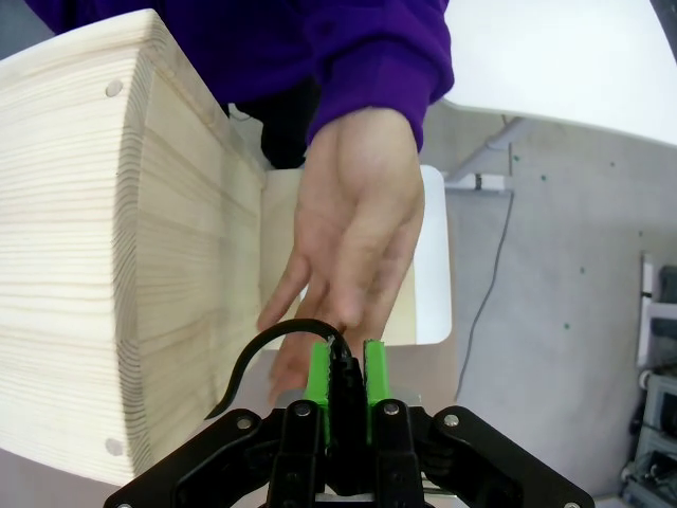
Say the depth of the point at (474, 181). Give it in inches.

53.8 in.

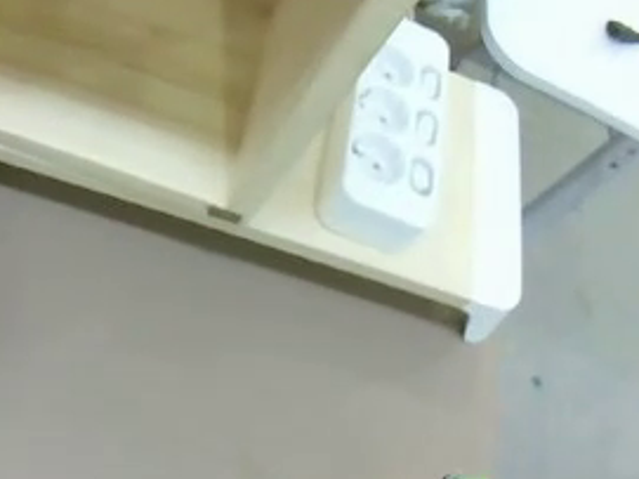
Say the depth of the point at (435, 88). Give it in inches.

23.7 in.

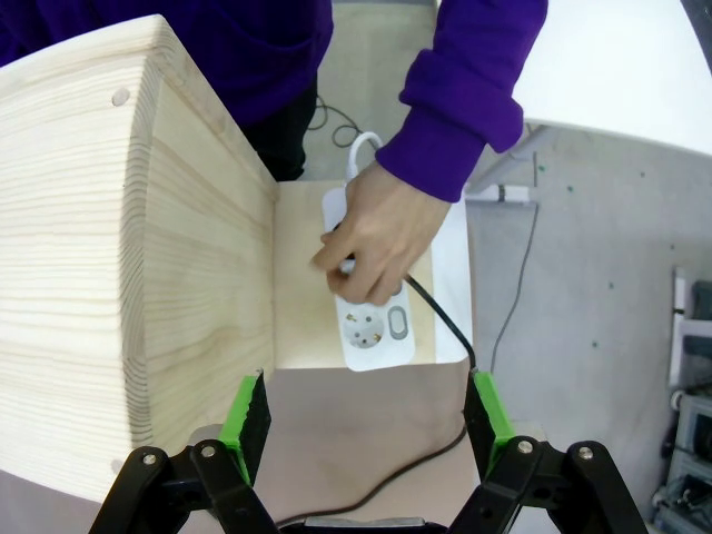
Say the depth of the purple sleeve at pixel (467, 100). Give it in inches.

10.3 in.

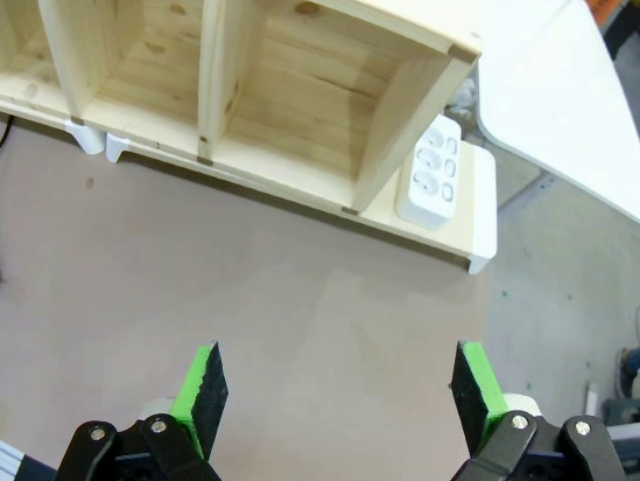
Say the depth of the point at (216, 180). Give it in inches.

21.9 in.

